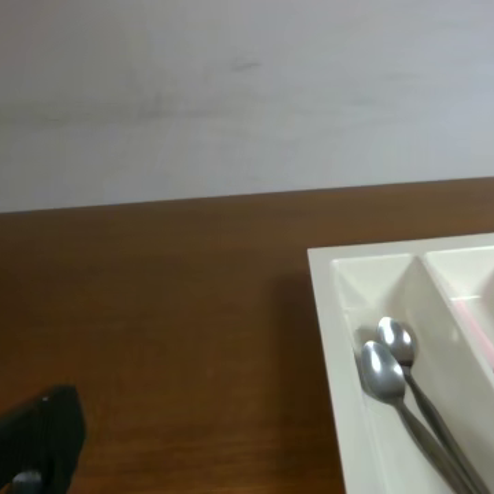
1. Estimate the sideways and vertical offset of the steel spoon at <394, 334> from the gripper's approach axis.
7.2 cm to the right, then 12.7 cm down
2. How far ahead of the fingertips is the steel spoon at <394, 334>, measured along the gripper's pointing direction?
19.3 cm
